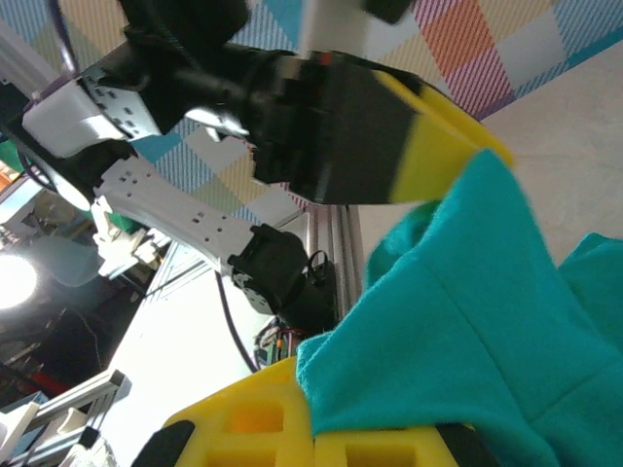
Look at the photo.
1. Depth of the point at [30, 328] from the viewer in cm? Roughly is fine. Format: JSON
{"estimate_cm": 281}
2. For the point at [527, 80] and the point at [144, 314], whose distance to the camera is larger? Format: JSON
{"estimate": "point at [144, 314]"}
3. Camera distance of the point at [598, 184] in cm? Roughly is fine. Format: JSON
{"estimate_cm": 39}
